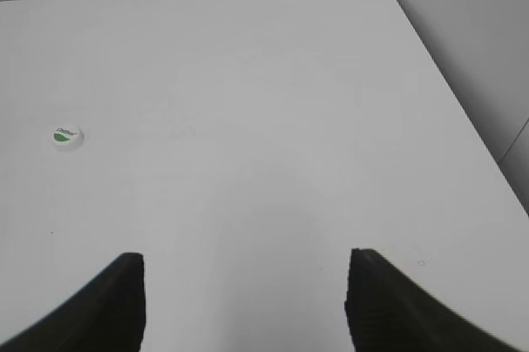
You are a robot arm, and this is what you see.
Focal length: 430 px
Operator: Quick check: fingertips to the cap at (x=68, y=137), along the approach axis, how far? [cm] Leave out the unit.
Robot: 36.0
Operator: Estimate the left/right move needed to align the gripper with the cap at (x=68, y=137). [cm] Leave out the unit. Positive means left.
Robot: 19.0
